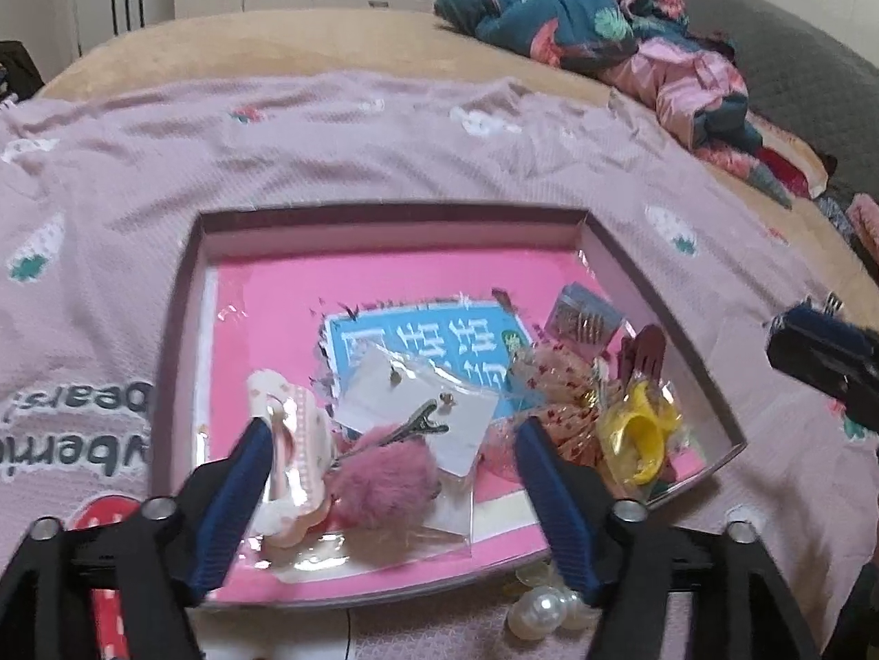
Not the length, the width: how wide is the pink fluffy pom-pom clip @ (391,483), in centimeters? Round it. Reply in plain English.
The width of the pink fluffy pom-pom clip @ (391,483) is 4 centimeters.
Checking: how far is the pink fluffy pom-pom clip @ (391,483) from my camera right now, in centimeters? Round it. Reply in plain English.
The camera sees the pink fluffy pom-pom clip @ (391,483) at a depth of 14 centimeters.
